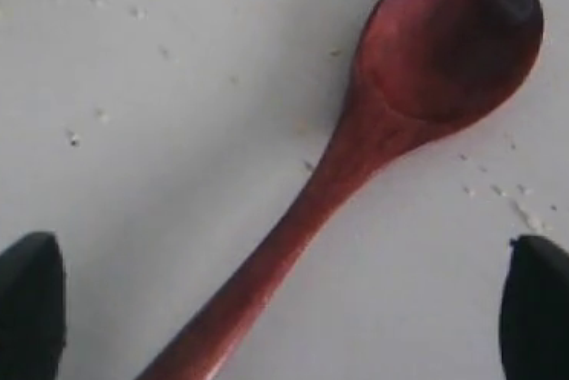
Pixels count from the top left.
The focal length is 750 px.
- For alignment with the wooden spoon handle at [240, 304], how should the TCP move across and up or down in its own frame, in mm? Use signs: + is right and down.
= (-10, 31)
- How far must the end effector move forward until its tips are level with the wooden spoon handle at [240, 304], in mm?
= 37
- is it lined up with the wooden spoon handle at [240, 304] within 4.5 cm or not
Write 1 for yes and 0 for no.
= 1
